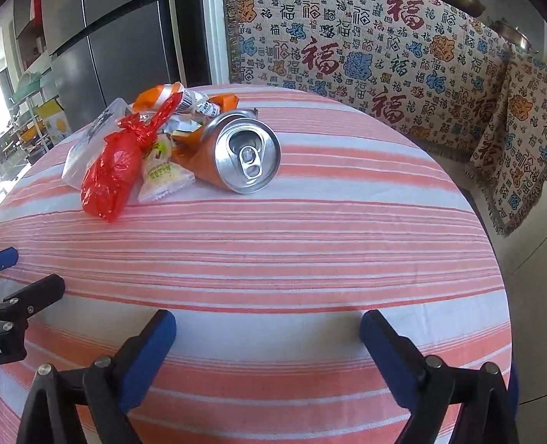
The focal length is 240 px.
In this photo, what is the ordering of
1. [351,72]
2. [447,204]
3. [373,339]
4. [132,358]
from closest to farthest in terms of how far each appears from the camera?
[132,358] → [373,339] → [447,204] → [351,72]

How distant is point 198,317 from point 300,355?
53 millimetres

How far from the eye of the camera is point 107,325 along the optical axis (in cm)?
9.8

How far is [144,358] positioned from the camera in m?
0.068

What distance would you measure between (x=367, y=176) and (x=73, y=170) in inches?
10.31

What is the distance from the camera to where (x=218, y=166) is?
0.146 m

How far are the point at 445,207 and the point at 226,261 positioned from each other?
0.183 m

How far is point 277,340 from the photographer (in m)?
0.100

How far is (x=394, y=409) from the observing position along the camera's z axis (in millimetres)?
73

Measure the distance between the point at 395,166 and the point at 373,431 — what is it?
209 mm

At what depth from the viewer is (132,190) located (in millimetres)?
170

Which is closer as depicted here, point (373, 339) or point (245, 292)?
point (373, 339)

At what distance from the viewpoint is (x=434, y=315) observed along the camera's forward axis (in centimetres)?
10.4

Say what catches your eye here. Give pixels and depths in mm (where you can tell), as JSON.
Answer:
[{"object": "orange drink can", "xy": [246, 153], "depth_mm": 155}, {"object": "knotted red bag", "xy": [111, 174], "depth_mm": 132}, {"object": "pale snack packet", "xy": [163, 176], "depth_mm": 144}, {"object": "patterned fabric", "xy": [367, 51]}, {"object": "round table", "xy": [309, 247], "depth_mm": 136}]

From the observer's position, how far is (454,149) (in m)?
0.653

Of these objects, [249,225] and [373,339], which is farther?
[249,225]

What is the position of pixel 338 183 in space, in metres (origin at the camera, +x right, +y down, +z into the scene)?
(0.050, -0.030, 0.177)

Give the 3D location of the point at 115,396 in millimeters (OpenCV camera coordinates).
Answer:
(-50, 53, 46)
